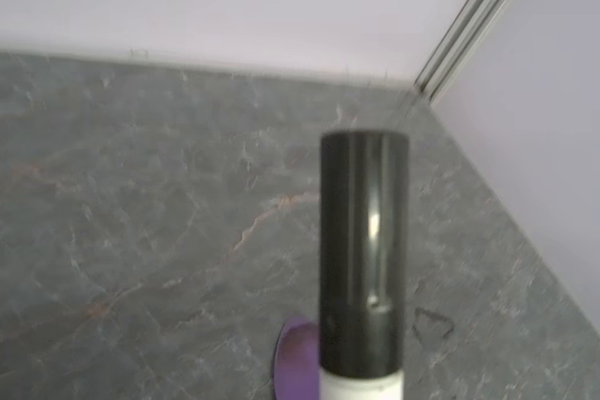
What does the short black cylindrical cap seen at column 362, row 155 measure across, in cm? about 1.3 centimetres
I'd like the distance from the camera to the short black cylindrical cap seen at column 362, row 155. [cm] about 5.7 centimetres
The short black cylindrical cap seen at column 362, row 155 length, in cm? about 3.3 centimetres
